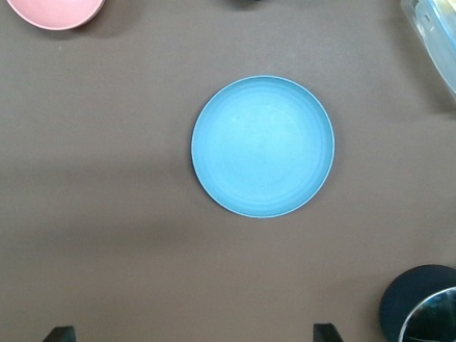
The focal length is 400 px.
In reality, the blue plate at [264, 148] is 202 mm wide.
